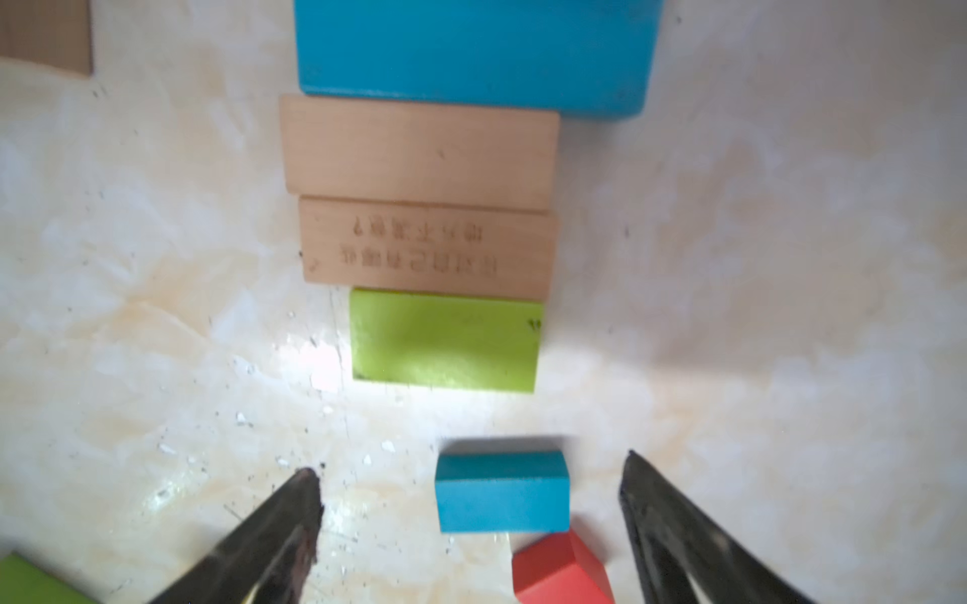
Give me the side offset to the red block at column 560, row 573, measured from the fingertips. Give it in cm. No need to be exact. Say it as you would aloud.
Right: three centimetres.
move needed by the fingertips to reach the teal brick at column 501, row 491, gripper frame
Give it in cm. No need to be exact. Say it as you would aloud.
Right: one centimetre / down: three centimetres / forward: two centimetres.
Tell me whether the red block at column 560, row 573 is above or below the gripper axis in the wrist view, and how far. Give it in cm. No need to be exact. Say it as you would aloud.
Down: seven centimetres.
